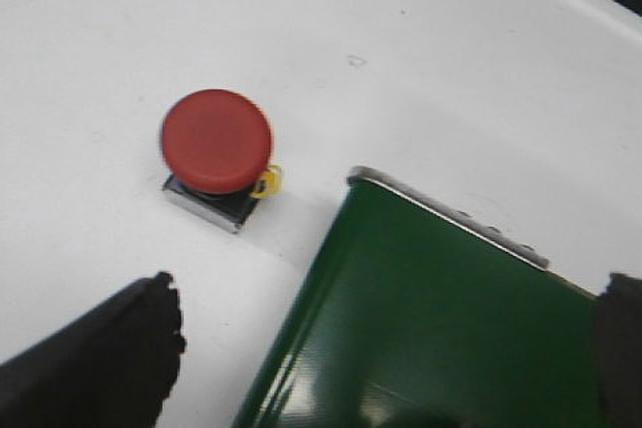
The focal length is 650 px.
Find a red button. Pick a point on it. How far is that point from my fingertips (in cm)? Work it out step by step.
Where the fingertips would meet: at (388, 360), depth ≈ 11.6 cm
Red button: at (217, 134), depth ≈ 23.1 cm
Ahead = object depth - fingertip depth = 23.1 - 11.6 = 11.5 cm
Right of the fingertips ≈ -6.0 cm
Down from the fingertips ≈ -4.7 cm
Straight-line distance = sqrt(ahead^2 + right^2 + down^2) = sqrt(11.5^2 + (-6.0)^2 + (-4.7)^2) = 13.8 cm
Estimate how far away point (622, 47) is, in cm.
38.1
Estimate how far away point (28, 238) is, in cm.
27.5
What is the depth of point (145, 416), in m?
0.100
